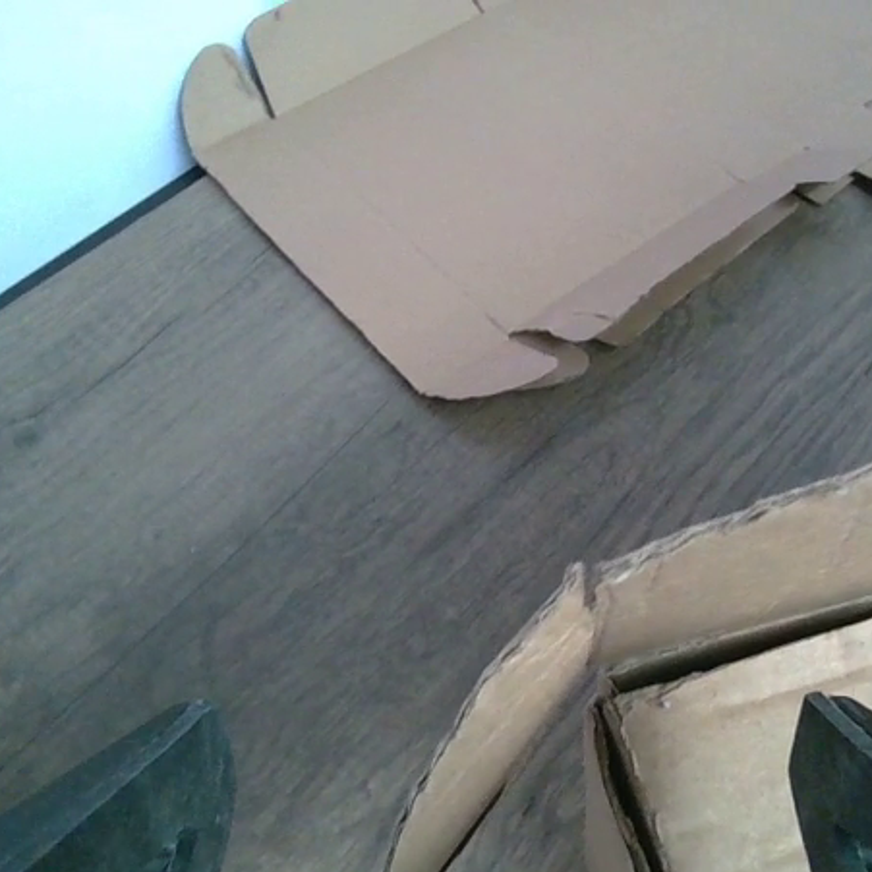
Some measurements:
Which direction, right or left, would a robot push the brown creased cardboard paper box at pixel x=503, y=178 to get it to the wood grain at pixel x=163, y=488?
Left.
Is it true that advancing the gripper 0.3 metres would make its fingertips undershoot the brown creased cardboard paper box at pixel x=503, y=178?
Yes.
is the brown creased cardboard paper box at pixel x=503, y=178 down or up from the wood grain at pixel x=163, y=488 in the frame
Up.
